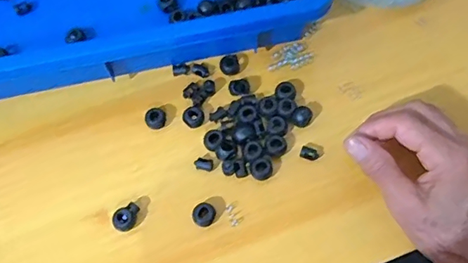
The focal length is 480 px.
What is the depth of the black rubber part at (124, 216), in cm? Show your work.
Edges: (112, 224), (140, 209)
Physical span: about 2.3 cm
Apparent span = sqrt((140 - 112)^2 + (224 - 209)^2) = 32 px
Depth = focal length * physical span / apparent span = 480 * 2.3 / 32 = 34.5 cm
